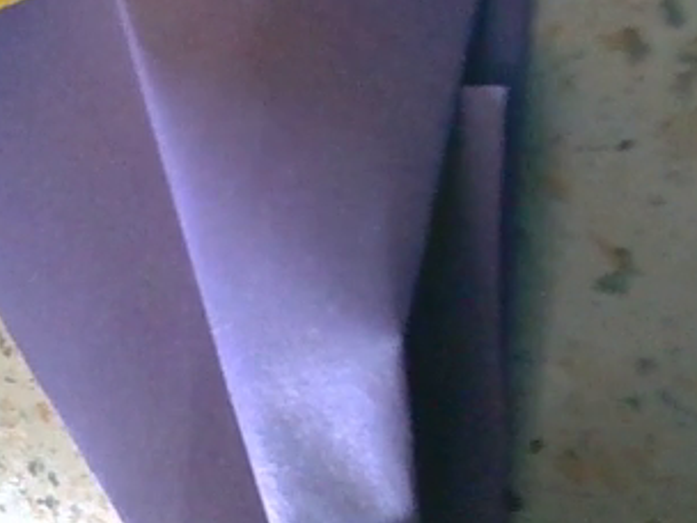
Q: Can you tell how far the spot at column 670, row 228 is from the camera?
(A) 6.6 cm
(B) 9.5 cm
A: (A)
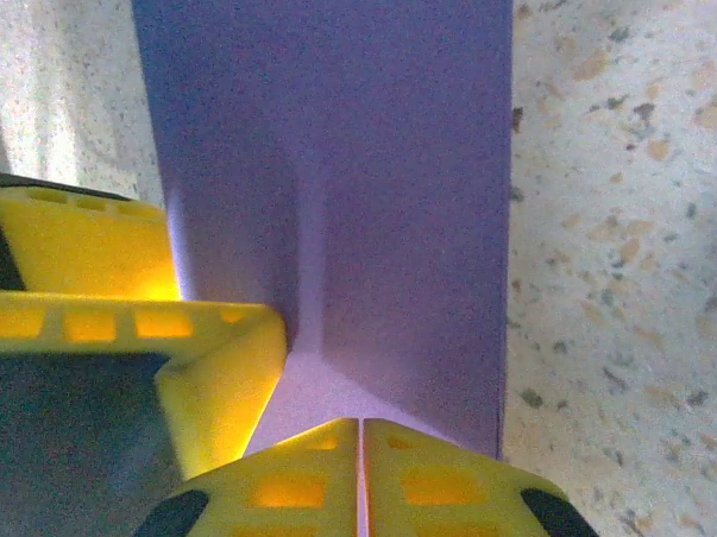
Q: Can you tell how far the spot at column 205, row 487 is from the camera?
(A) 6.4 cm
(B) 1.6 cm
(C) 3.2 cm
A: (A)
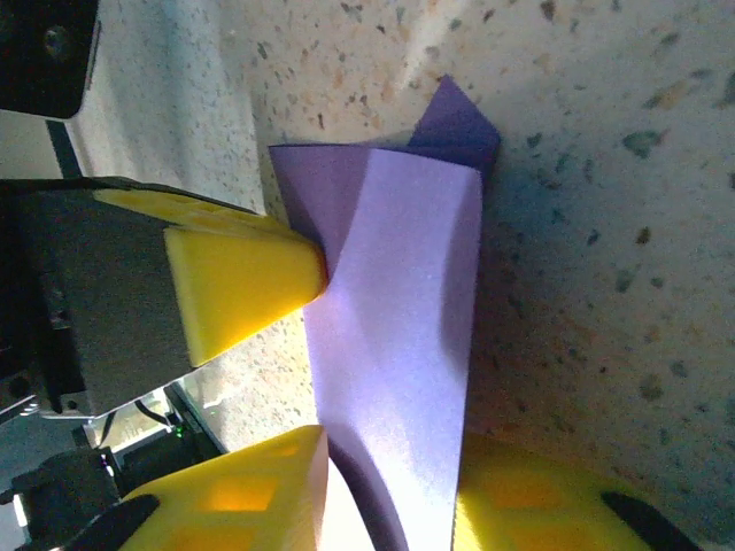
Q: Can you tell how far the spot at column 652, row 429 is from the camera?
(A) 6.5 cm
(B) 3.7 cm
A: (A)
